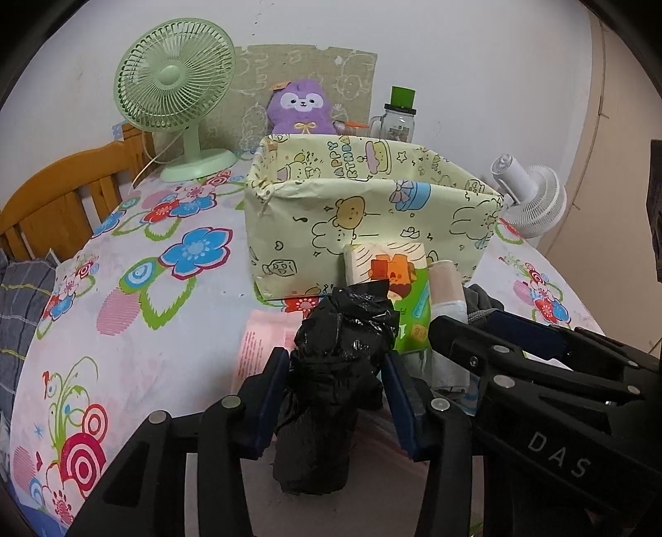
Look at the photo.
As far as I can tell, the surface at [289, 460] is 9.5 cm from the camera.
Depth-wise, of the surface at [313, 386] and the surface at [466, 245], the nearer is the surface at [313, 386].
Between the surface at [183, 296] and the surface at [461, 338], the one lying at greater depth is the surface at [183, 296].
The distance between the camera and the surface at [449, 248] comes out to 19.0 cm.
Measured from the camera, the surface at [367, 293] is 13.7 cm away.
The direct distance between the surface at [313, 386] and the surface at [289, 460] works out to 3.8 cm.
